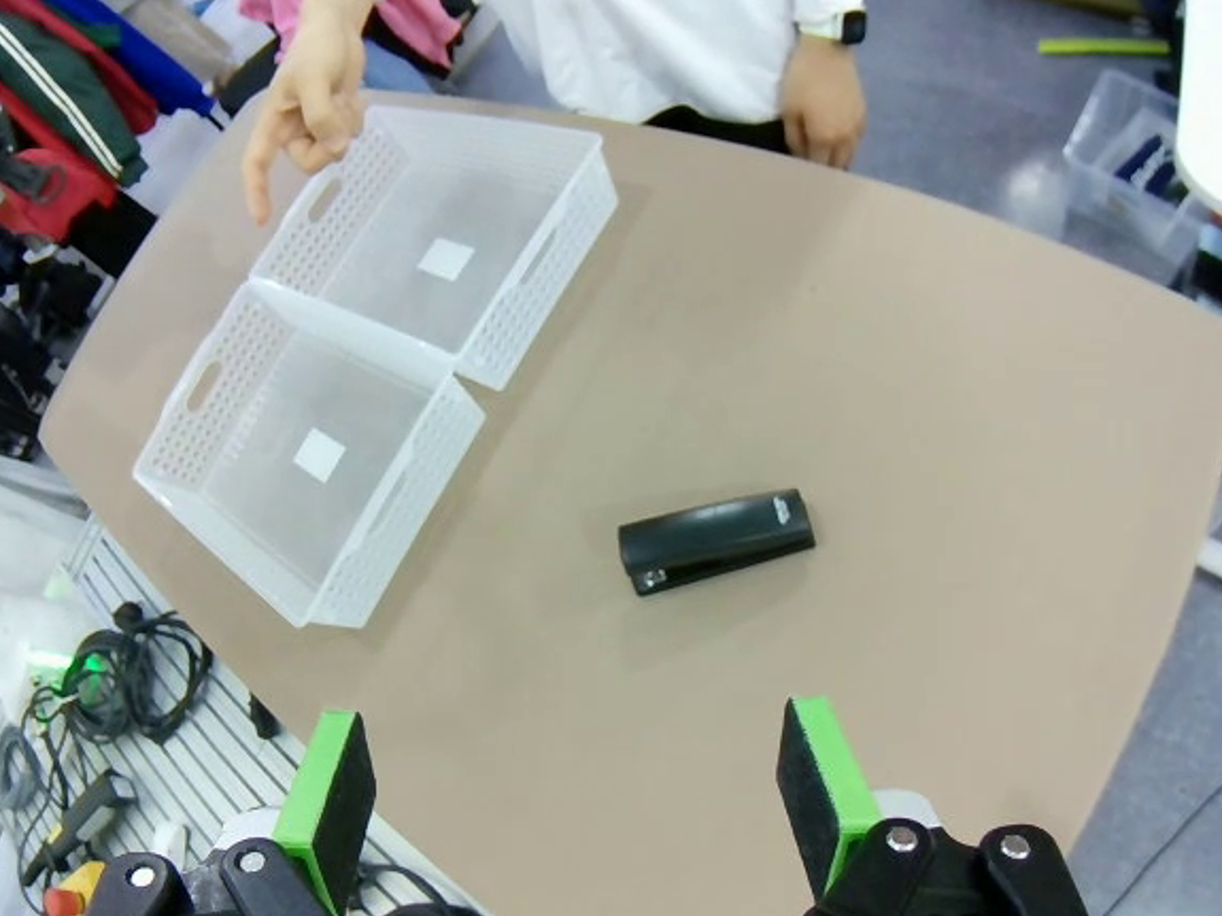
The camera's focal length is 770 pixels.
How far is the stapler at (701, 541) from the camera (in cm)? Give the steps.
Physical span ≈ 11.4 cm
Endpoints: (622, 564), (806, 511)
Apparent span = sqrt((806 - 622)^2 + (564 - 511)^2) = 191 px
Distance from the camera = focal length * physical span / apparent span = 770 * 11.4 / 191 = 46.0 cm
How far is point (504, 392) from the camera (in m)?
0.595
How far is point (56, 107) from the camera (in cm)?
134.0
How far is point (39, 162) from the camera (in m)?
0.555
